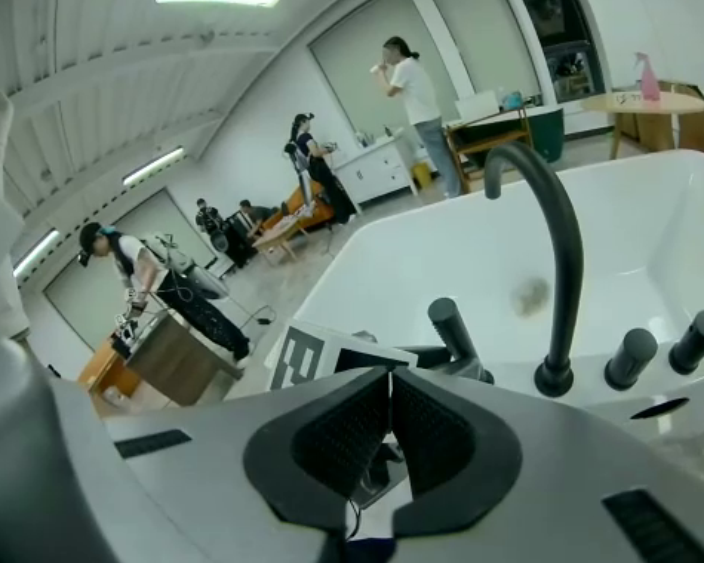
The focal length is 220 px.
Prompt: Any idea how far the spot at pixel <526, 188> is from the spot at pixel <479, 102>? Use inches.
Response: 50.7 inches

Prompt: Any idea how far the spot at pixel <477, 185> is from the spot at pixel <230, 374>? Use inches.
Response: 104.6 inches

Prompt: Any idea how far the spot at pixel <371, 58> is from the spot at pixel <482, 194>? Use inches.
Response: 110.3 inches

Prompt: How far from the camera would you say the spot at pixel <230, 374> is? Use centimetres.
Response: 180.0 centimetres

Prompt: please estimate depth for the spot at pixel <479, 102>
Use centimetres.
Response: 123.0 centimetres

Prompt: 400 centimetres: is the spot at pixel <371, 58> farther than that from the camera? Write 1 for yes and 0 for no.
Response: 0

